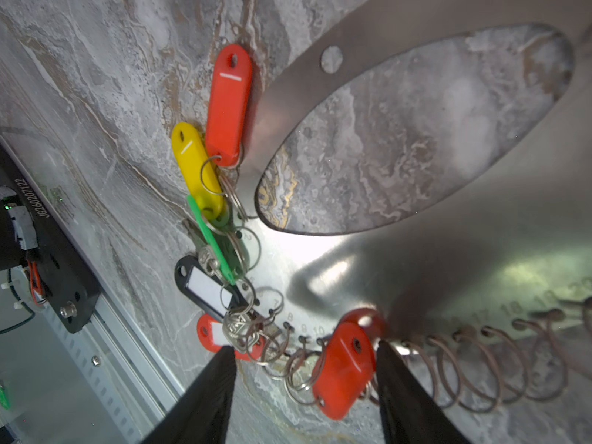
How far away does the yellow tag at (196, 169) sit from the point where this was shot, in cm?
It's about 12.6 centimeters away.
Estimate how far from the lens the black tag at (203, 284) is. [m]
Estimated at 0.146 meters.
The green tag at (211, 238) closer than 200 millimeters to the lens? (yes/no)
yes
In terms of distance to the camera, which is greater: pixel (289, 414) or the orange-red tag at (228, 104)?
Pixel (289, 414) is deeper.
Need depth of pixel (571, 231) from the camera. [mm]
The camera is 73 millimeters from pixel (571, 231).
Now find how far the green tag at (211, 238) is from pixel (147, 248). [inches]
About 2.9 inches.
